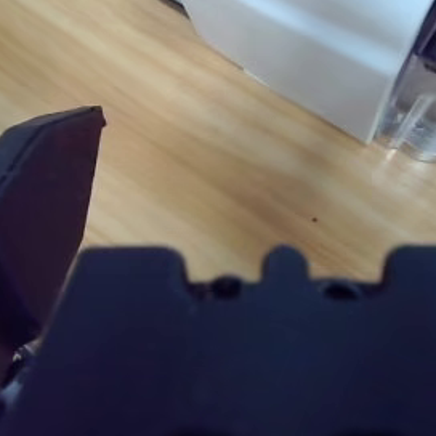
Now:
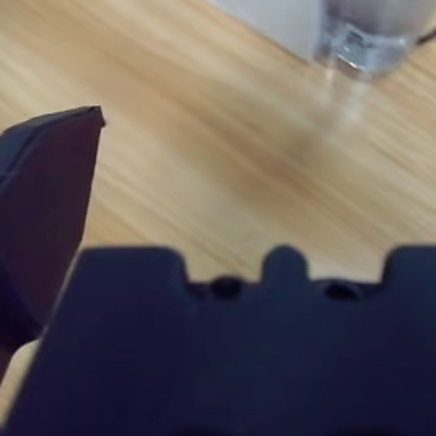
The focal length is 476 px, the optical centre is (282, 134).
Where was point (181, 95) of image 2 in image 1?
[232, 184]
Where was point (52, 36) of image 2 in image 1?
hidden
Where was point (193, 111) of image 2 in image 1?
[244, 201]
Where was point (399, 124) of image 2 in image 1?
out of view
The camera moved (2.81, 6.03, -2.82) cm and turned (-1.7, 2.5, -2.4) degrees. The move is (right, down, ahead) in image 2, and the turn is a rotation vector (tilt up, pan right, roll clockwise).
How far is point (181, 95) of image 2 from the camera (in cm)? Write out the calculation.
Same point in image 1: (232, 184)
Lens distortion: small
Corrected for the turn = (232, 184) rotated by (1.7, -2.5, 2.4) degrees = (209, 167)
Disparity in y = 167 - 95 = 72 px
Pixels from centre = 167 - 134 = 33 px
Depth = (focal length · move down - pixels from centre · move ahead) / disparity = (476 · 6.03 - 33 · (-2.82)) / 72 = (2870.28 - (-93.06)) / 72 = 2963.34 / 72 = 41.2 cm
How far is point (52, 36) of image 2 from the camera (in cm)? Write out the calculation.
Same point in image 1: hidden, so can't triangulate
Depth by eye ≈ 42.7 cm
